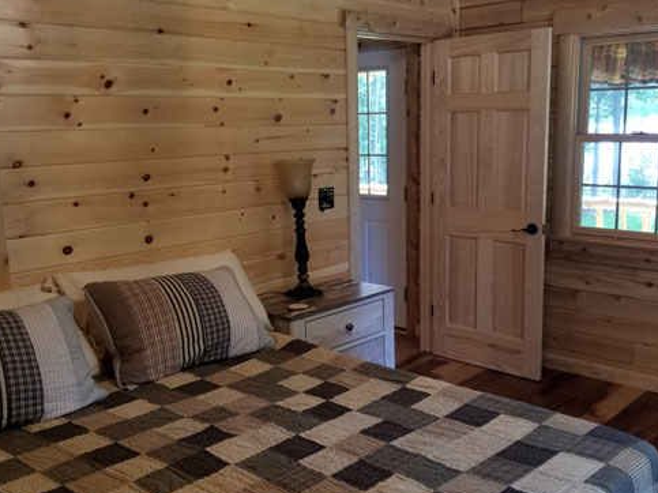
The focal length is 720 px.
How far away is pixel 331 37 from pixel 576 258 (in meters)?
1.87

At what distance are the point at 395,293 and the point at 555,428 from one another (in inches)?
119

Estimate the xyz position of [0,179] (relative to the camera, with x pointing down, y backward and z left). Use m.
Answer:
(-0.24, -2.51, 1.15)

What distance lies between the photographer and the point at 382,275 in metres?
5.05

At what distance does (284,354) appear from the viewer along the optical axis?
2.70 metres

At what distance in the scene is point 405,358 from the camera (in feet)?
14.7

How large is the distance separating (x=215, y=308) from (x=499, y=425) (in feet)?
3.60

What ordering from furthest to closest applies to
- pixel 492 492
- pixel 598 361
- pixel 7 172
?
1. pixel 598 361
2. pixel 7 172
3. pixel 492 492

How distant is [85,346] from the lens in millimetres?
2427

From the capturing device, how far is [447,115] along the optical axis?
4.25m

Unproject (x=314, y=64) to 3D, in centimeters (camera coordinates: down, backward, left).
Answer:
(-89, -354, 7)

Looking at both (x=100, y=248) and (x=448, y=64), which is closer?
(x=100, y=248)

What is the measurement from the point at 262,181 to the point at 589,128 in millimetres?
1903

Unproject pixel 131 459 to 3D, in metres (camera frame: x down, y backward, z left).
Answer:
(0.56, -1.88, 0.52)

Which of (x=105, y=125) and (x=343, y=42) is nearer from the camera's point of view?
(x=105, y=125)

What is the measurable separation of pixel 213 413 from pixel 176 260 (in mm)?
921

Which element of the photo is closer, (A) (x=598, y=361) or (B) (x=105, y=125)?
(B) (x=105, y=125)

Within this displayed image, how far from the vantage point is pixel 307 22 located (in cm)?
347

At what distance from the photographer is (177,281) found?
261cm

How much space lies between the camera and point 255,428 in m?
2.06

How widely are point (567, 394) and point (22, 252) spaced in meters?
2.86

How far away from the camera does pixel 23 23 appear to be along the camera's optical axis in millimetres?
2530

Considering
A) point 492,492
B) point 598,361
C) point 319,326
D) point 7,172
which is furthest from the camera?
point 598,361
